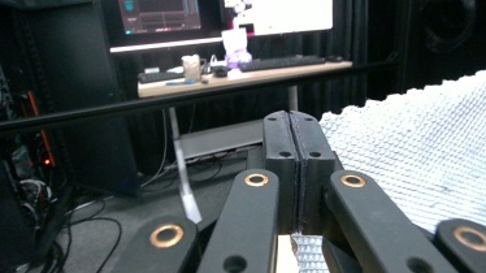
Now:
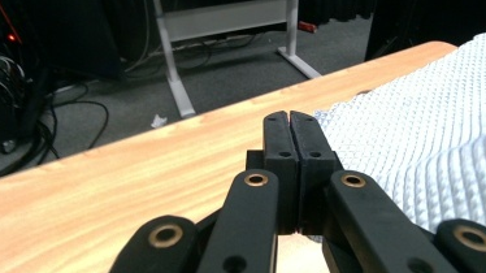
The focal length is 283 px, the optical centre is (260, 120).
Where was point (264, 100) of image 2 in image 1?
hidden
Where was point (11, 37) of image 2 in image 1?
[46, 161]
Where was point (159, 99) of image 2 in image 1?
[171, 214]
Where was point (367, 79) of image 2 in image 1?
hidden
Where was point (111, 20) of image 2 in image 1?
[133, 140]
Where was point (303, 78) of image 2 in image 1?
hidden
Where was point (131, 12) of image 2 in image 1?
[152, 133]
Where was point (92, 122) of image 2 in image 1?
[105, 240]
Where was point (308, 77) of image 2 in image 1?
hidden
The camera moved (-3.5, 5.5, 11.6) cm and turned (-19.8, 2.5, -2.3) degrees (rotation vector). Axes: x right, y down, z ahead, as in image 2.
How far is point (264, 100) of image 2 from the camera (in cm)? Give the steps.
In image 1: hidden, so can't triangulate
Depth ≈ 38.6 cm
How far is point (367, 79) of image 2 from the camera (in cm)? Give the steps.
In image 1: hidden, so can't triangulate
Depth ≈ 42.3 cm
